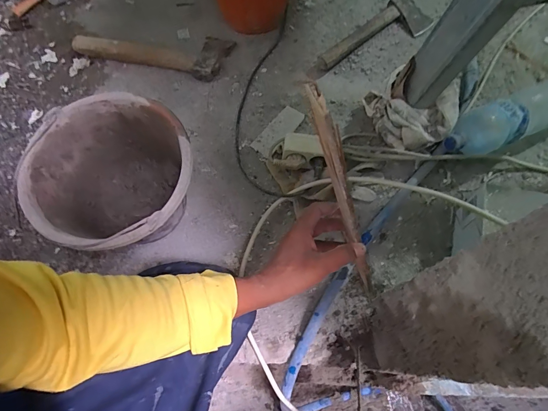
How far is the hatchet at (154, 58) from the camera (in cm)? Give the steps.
Endpoints: (71, 46), (235, 47)
True size ≈ 39.2 cm
Apparent size = √((235 - 71)² + (47 - 46)²) = 164 px
Focal length ≈ 320 px
Distance from the camera = focal length · true size / apparent size = 320 · 39.2 / 164 = 76.5 cm
